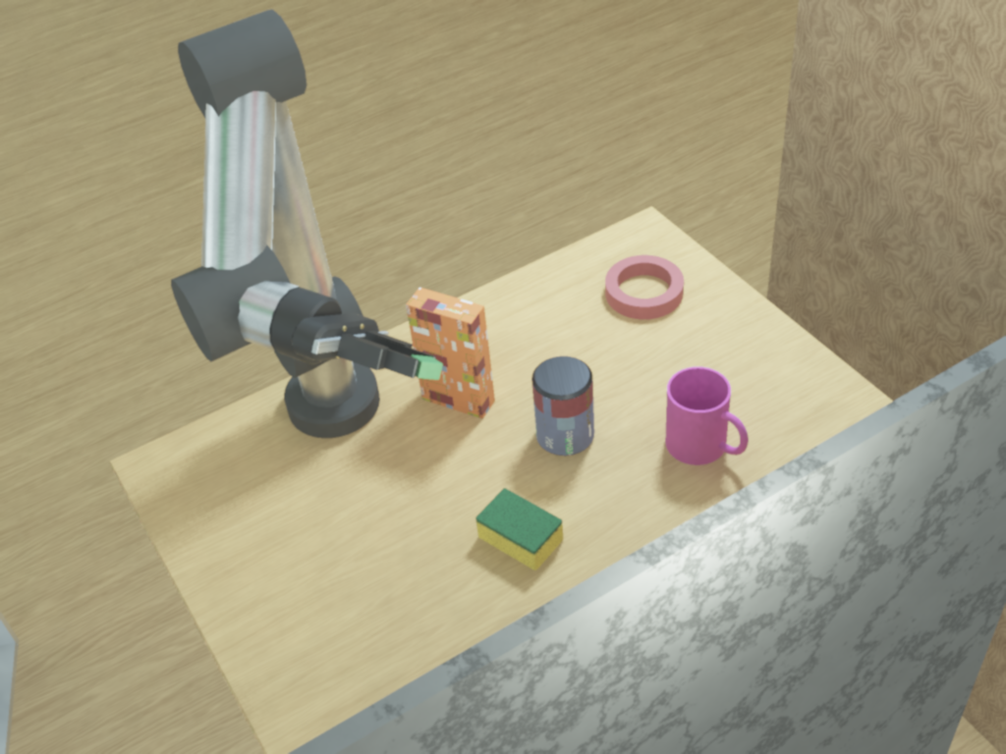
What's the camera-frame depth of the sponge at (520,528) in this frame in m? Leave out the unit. 1.41
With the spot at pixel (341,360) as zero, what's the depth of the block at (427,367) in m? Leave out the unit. -0.35
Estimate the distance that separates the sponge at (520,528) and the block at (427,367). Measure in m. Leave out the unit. 0.31
